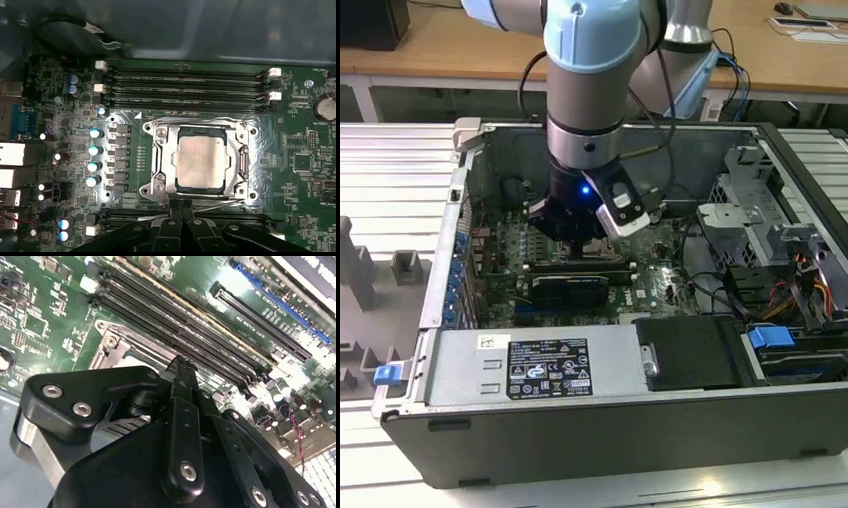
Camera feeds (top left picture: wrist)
What is the Euclidean distance between the circuit board near <132, 210> and pixel <85, 130>?
=> approximately 0.08 m
What's the camera depth reading for pixel <305, 78>?
=> approximately 0.19 m
In three-dimensional space, how far apart are pixel <222, 131> and the cpu cover near <158, 158>?
=> approximately 0.06 m
Find the depth of pixel <222, 131>.
=> approximately 0.18 m
What is the depth value of the circuit board near <132, 210>?
=> approximately 0.18 m
I'd like the distance from the camera to the cpu cover near <158, 158>.
=> approximately 0.18 m
